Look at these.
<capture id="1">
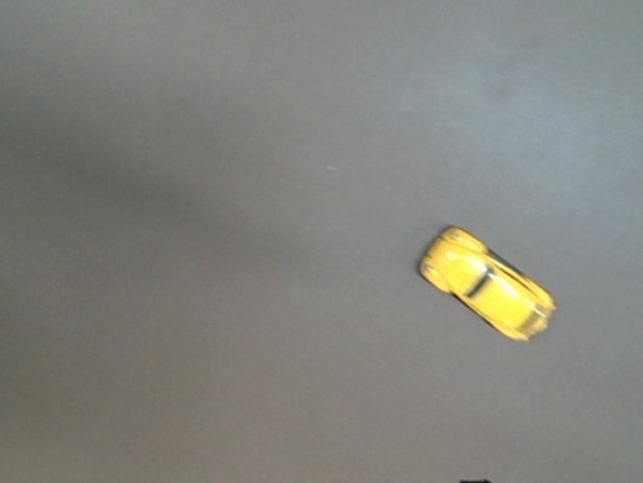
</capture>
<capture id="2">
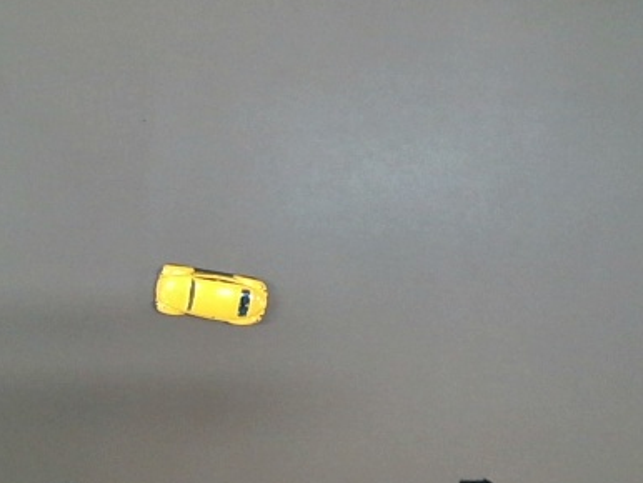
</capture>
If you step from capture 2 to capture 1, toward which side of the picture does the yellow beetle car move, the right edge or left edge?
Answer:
right edge
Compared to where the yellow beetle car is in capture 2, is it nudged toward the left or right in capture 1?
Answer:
right
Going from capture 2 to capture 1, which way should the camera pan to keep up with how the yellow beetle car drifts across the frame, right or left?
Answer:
right
